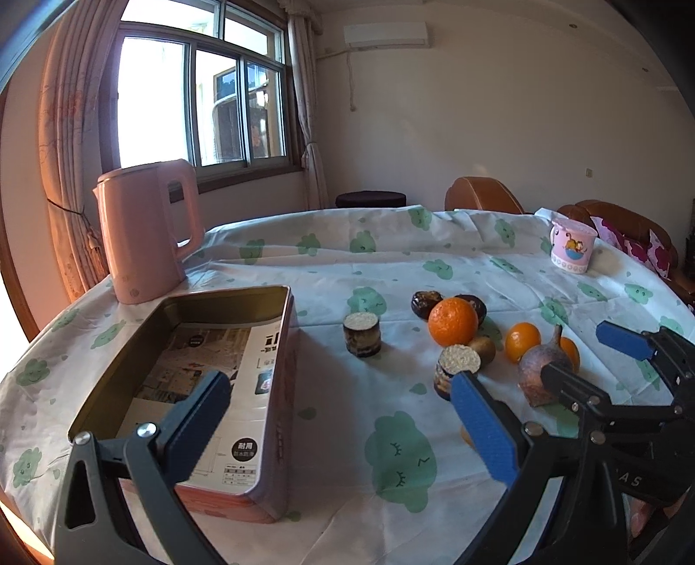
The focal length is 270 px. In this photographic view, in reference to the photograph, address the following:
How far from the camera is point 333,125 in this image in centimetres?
220.5

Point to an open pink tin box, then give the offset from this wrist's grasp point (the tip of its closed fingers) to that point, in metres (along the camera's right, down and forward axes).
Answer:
(190, 360), offset (-0.146, 0.027, 0.094)

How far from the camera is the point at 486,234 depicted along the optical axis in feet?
1.422

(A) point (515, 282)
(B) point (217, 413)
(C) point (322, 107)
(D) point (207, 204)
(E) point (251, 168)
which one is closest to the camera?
(B) point (217, 413)

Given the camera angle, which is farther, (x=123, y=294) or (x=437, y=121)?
(x=437, y=121)

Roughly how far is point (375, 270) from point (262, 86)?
2180mm

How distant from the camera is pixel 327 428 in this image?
0.164 meters

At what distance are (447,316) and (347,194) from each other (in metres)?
2.188

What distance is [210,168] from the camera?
129.9 centimetres

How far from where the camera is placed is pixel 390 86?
1877mm

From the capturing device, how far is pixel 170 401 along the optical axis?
178mm

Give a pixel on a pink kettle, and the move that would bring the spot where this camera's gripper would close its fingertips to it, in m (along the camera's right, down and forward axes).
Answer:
[146,230], offset (-0.297, -0.137, 0.188)

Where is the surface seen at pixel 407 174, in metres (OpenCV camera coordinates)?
(0.641, -1.167, 2.265)

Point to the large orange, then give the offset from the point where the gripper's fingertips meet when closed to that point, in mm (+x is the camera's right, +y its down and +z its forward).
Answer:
(453,320), offset (97, -15, 80)

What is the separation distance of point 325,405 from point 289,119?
2433mm

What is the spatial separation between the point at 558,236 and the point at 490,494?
1.529 feet

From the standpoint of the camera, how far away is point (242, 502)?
0.277ft

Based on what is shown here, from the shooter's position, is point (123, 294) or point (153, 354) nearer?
point (153, 354)

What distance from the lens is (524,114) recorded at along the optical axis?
1.577 m

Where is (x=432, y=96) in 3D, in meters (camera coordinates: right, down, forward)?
(0.852, -1.852, 1.816)
